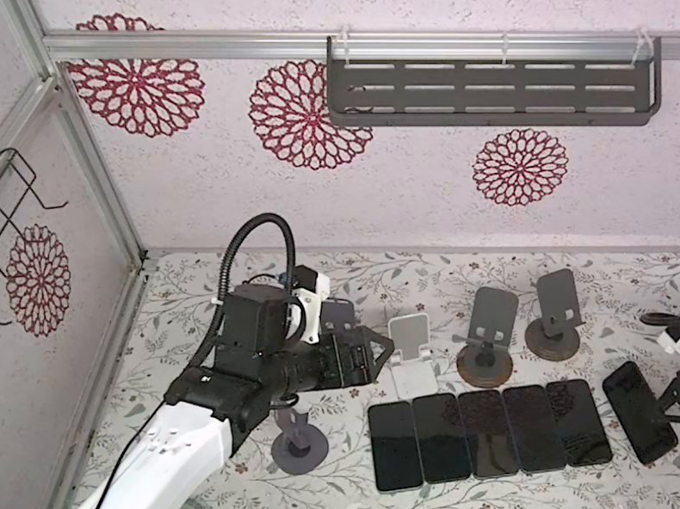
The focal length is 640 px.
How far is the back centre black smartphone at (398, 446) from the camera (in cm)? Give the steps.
True span ≈ 15.1 cm
Endpoints: (398, 399), (398, 493)
Apparent span = 493 - 399 = 94 px
Distance from the camera = focal length × true span / apparent span = 640 × 15.1 / 94 = 102.8 cm
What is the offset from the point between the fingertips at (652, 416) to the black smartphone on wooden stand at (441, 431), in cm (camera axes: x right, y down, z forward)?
-30.6, 3.2, 6.0
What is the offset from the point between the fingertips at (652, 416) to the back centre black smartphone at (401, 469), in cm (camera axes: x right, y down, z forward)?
-36.7, 8.0, 1.3
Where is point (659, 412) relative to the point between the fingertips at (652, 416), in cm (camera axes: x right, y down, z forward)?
0.5, -0.8, -1.2
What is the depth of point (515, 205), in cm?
122.1
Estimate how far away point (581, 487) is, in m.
0.938
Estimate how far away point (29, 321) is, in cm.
95.2
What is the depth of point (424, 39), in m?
0.937
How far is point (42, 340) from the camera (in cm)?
98.5
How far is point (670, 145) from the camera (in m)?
1.118
